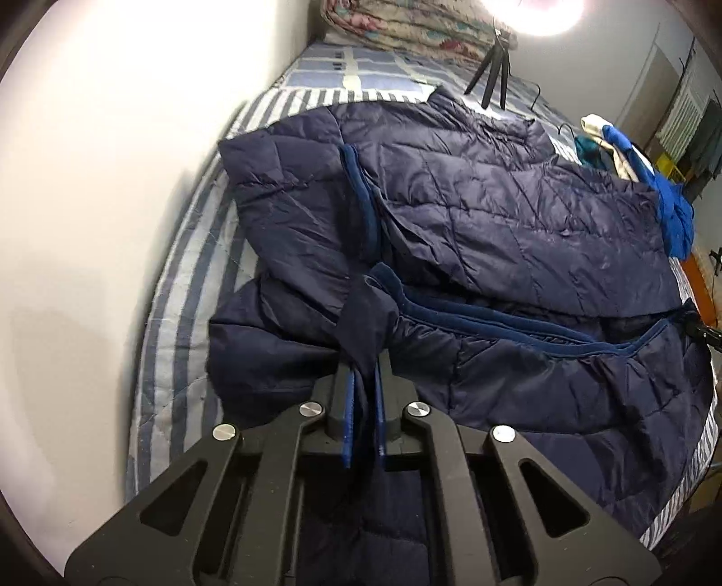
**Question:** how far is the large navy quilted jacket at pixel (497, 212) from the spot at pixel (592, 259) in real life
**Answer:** 117 mm

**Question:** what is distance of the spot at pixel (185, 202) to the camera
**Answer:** 222 mm

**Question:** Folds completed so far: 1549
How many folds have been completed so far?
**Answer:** So far, 1549 folds have been completed.

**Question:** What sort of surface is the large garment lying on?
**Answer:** It is lying on a bed-like surface with a striped cover, next to a wall.

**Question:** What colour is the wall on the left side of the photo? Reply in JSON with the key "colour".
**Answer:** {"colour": "white"}

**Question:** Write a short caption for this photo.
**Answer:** A two-jawed gripper reaches over a dark quilted garment spread out in a room.

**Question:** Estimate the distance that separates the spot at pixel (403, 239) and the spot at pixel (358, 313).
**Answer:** 61 mm

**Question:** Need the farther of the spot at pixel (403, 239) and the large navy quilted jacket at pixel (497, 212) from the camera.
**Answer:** the large navy quilted jacket at pixel (497, 212)

